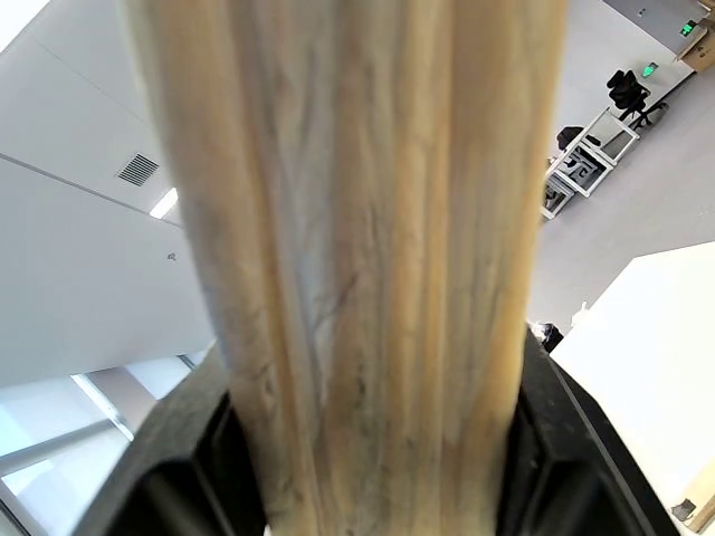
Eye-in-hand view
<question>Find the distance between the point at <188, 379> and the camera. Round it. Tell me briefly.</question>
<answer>The z-distance from the camera to the point at <188, 379> is 6 cm.</answer>
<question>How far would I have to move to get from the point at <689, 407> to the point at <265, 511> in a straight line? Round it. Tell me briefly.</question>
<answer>The point at <689, 407> and the point at <265, 511> are 48 cm apart.</answer>
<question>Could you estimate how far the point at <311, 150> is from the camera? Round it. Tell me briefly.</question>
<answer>The range from the camera to the point at <311, 150> is 5 cm.</answer>
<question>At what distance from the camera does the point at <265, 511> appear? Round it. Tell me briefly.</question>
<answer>The estimated depth of the point at <265, 511> from the camera is 7 cm.</answer>
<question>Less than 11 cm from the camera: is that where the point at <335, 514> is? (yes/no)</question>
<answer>yes</answer>
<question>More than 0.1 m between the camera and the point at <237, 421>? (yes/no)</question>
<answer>no</answer>
